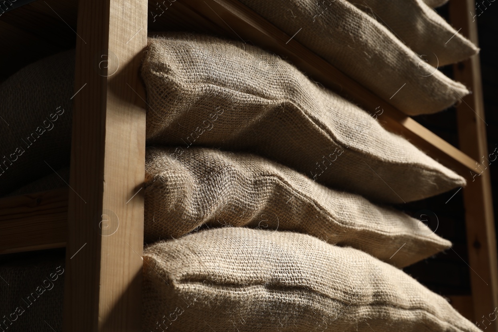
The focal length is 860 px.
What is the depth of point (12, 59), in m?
1.468
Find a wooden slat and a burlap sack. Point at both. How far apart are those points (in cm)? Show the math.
Wooden slat: at (281, 45), depth ≈ 139.9 cm
Burlap sack: at (263, 204), depth ≈ 131.9 cm
Offset across the image ≈ 25.6 cm
Depth offset = 139.9 − 131.9 = 8.0 cm
Total distance = √(offset across the image² + depth offset²) = √(25.6² + 8.0²) = 26.8 cm
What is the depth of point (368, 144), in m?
1.512
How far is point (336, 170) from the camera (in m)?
1.501
